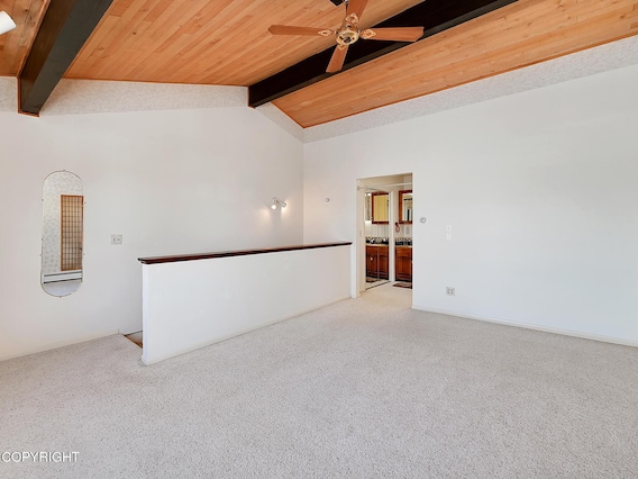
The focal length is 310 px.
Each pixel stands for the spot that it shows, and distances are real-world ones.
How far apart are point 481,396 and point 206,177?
4.15 m

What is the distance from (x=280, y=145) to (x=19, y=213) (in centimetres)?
375

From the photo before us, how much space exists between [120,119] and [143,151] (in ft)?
1.34

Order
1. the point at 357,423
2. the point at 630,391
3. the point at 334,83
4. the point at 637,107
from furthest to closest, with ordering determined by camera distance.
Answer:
the point at 334,83
the point at 637,107
the point at 630,391
the point at 357,423

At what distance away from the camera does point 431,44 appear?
3503 millimetres

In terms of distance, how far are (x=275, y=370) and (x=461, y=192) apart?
133 inches

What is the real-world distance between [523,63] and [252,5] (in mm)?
3124

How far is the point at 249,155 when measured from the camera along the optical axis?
5.12 metres

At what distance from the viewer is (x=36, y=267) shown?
323 centimetres

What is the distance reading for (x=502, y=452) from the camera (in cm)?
177

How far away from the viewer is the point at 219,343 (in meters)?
3.42

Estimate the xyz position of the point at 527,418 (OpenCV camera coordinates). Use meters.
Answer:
(1.38, 1.19, 2.09)

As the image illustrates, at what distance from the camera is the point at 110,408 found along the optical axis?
218 centimetres

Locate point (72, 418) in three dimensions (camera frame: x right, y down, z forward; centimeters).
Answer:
(-165, 120, 206)

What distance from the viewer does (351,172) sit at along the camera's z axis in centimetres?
550

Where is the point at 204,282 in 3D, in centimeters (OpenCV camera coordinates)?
(-122, 46, 330)

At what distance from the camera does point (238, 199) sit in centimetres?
498

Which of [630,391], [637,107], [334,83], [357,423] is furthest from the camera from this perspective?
[334,83]

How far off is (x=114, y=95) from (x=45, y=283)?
89.1 inches

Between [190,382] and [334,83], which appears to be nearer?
[190,382]

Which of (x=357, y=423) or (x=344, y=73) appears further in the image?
(x=344, y=73)

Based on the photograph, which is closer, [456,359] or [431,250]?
[456,359]

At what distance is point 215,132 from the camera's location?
15.1ft
